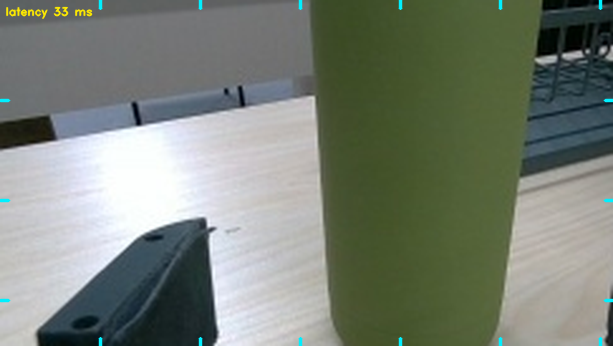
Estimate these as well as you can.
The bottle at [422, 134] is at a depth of 162 millimetres.
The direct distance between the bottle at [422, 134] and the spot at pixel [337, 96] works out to 29 millimetres.
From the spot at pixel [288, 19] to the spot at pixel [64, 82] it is 628 millimetres.
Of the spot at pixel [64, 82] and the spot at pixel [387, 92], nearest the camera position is the spot at pixel [387, 92].
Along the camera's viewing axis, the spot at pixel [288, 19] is 1649 millimetres out.
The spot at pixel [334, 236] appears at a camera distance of 200 millimetres.
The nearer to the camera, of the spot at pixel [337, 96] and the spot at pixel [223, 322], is the spot at pixel [337, 96].
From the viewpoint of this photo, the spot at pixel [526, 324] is 230 millimetres away.
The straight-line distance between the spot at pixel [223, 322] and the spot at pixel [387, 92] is 141 millimetres.
